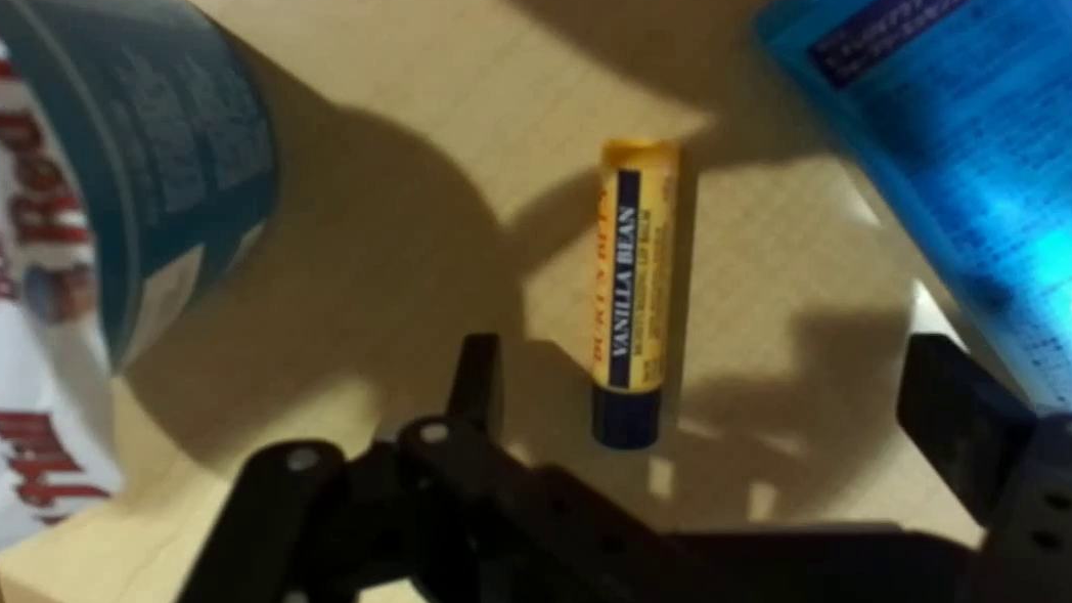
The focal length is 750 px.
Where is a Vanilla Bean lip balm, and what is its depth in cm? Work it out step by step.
Position in the image: (629, 288)
Edges: (622, 449), (641, 140)
Apparent size = √((641 - 622)² + (449 - 140)²) = 310 px
Actual size ≈ 6.7 cm
Depth = focal length × actual size / apparent size = 750 × 6.7 / 310 = 16.2 cm
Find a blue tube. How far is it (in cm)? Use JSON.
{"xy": [1012, 169], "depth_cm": 14.1}
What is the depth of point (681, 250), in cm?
16.6
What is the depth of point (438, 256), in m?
0.169
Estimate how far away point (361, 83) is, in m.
0.157
